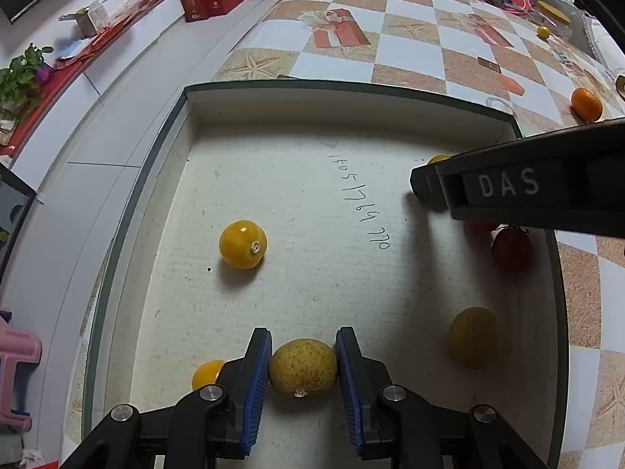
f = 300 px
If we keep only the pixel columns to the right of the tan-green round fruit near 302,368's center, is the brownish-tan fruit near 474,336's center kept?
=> yes
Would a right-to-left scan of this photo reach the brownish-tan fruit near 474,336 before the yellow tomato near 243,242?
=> yes
